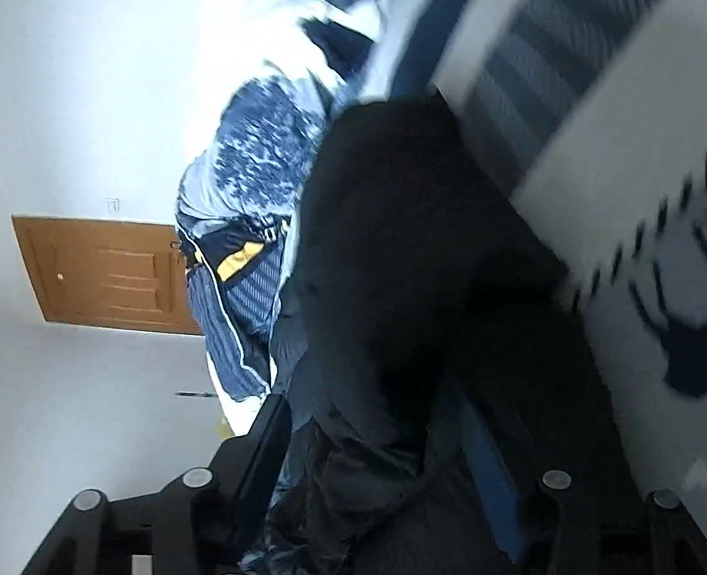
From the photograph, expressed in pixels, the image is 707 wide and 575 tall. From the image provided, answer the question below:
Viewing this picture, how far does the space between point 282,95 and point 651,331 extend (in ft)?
2.082

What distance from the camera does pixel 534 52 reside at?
17.9cm

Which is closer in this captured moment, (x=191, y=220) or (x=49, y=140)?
(x=191, y=220)

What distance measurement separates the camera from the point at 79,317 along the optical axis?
2.420 metres

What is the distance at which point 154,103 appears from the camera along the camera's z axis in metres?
1.541

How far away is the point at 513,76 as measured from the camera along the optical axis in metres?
0.198

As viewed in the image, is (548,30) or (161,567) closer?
(161,567)

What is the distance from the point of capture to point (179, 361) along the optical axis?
2.615m

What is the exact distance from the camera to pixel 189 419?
234.9cm

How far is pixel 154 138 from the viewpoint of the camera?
1.675 meters

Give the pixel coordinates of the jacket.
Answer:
(396,234)

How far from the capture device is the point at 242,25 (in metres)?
0.533

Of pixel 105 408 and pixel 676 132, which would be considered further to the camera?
pixel 105 408

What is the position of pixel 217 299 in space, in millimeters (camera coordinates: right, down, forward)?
(-362, 31, 1009)

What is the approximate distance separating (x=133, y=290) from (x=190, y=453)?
3.740 feet

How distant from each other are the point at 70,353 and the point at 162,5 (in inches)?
92.38

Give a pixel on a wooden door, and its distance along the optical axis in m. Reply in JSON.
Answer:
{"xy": [109, 272], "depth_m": 2.212}

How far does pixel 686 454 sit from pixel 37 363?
3.180m

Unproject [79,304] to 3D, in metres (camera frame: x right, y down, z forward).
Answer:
(-1.975, 0.106, 2.333)
